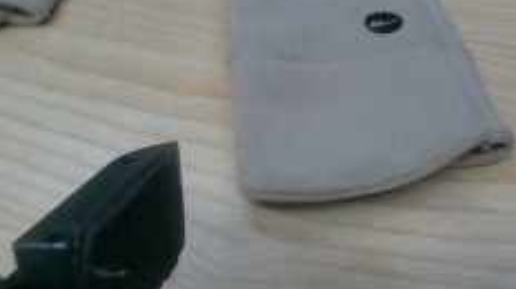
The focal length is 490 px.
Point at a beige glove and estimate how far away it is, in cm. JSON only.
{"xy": [363, 110], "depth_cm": 15.6}
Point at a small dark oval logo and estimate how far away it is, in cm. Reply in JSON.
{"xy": [383, 21], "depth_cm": 18.6}
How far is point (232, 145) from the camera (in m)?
0.16
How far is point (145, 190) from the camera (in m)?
0.08
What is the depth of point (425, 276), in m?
0.13
